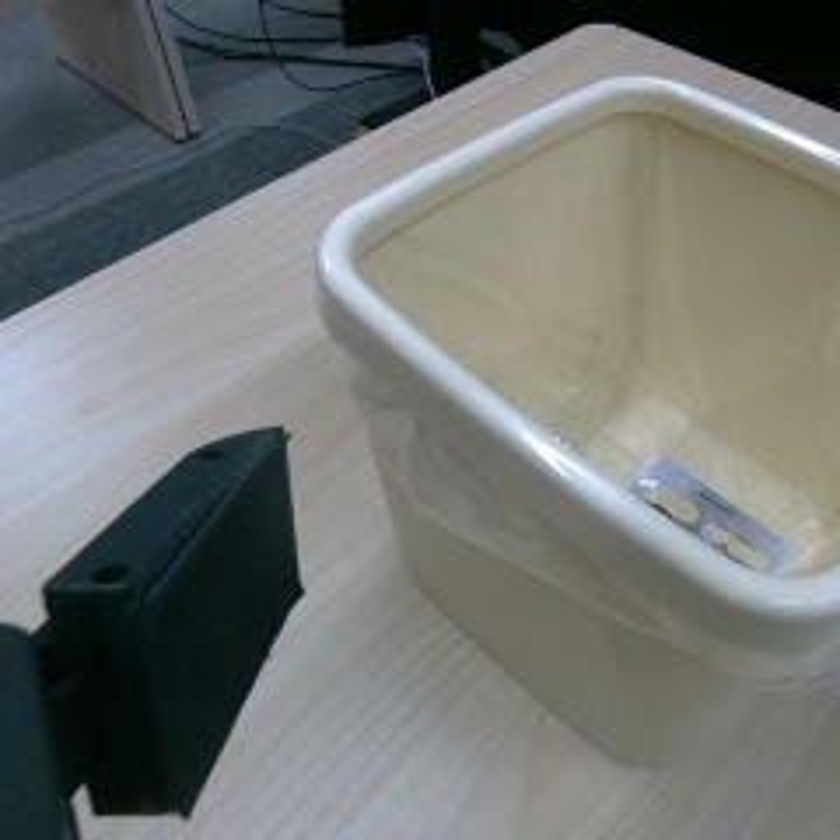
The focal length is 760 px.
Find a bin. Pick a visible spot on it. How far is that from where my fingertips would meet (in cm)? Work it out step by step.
Where the fingertips would meet: at (582, 470), depth ≈ 11.4 cm
Bin: at (645, 295), depth ≈ 32.0 cm
Forward = object depth − fingertip depth = 32.0 − 11.4 = 20.6 cm
Right of the fingertips ≈ 4.4 cm
Down from the fingertips ≈ -6.0 cm
Total distance = √(forward² + right² + down²) = √(20.6² + 4.4² + (-6.0)²) = 21.9 cm
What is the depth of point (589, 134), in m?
0.259
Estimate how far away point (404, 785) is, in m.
0.255
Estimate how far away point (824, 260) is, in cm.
25.4
